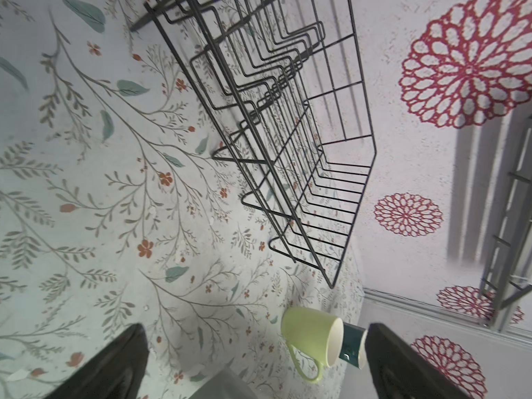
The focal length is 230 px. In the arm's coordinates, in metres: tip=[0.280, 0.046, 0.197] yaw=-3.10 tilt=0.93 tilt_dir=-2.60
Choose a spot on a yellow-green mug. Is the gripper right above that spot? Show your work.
Yellow-green mug: pixel (312, 330)
Going straight down, the gripper lands at: (98, 253)
Gap right in the picture ≈ 0.310 m
Gap up in the picture ≈ -0.191 m
Picture right, in the arm's axes = (cos(yaw), sin(yaw)) = (cos(-3.10), sin(-3.10)) = (-0.999, -0.042)
Picture up, in the arm's axes = (-sin(yaw), cos(yaw)) = (0.042, -0.999)
Move = gap right × picture right + gap up × picture up = 0.310 × (-0.999, -0.042) + (-0.191) × (0.042, -0.999) = (-0.318, 0.178) m
Goal = tip + move = (0.280, 0.046) + (-0.318, 0.178) = (-0.038, 0.224) m
Distance to move = √((-0.318)² + 0.178²) = 0.364 m
Lined up (within 0.02 m)? 0.364 ≥ 0.02, so no
